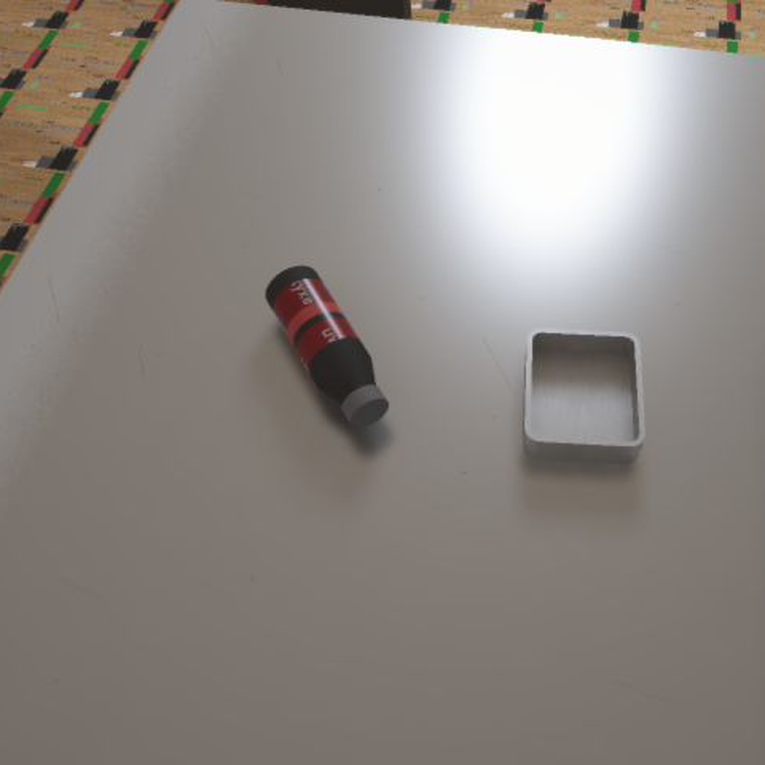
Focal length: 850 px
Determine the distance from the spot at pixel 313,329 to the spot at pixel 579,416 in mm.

200 millimeters

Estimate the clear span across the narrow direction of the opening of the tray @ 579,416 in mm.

74 millimeters

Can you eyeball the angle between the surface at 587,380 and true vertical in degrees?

90 deg

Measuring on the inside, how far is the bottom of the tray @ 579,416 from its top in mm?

21 millimeters

